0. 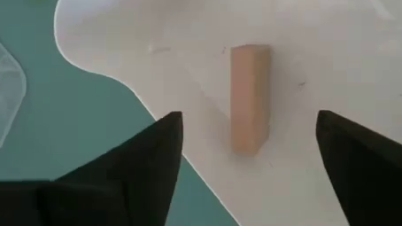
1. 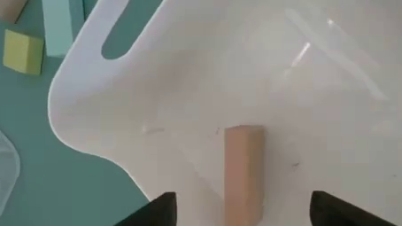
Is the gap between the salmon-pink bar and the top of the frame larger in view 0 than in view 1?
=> no
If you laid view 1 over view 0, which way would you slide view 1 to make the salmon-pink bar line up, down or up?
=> up
